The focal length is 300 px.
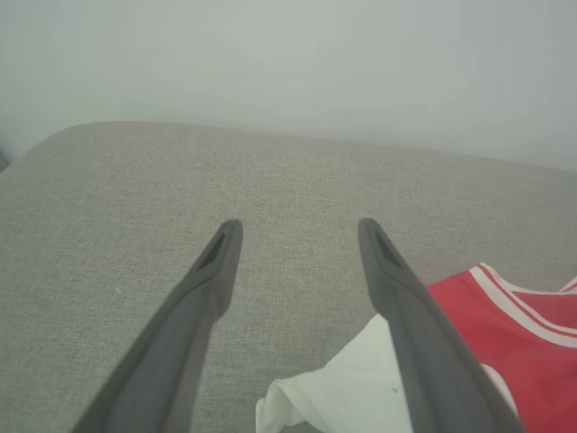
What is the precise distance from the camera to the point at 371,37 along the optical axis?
44.5cm

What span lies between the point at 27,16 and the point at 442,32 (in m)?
0.662

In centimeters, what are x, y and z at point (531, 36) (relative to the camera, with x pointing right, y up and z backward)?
(38.8, 28.9, -41.7)

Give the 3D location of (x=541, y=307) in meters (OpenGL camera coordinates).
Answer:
(0.204, -0.074, -0.219)

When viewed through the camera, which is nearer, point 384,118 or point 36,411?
point 36,411

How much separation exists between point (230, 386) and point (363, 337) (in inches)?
3.61

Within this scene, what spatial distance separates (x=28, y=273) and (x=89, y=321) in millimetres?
72

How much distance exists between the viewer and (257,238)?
0.851 feet

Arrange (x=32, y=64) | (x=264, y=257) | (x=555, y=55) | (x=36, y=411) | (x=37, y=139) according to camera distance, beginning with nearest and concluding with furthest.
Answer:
1. (x=36, y=411)
2. (x=264, y=257)
3. (x=555, y=55)
4. (x=32, y=64)
5. (x=37, y=139)

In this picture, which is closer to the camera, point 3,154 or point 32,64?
point 32,64

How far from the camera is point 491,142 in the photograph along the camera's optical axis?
1.811 ft

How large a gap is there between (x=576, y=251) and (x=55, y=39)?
0.788 m

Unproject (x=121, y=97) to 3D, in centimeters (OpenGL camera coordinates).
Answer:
(-30.9, 22.0, -55.1)

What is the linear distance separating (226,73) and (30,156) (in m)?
0.304

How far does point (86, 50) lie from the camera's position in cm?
49.6

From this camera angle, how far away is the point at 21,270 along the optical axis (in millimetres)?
231

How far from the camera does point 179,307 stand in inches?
2.81

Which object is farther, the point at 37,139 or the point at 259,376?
the point at 37,139

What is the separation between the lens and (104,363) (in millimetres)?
188

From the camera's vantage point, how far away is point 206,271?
0.265 feet

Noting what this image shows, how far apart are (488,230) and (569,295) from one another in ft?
0.280

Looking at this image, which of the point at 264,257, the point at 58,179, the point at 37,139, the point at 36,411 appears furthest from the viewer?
the point at 37,139

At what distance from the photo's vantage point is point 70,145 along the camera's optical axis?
364mm
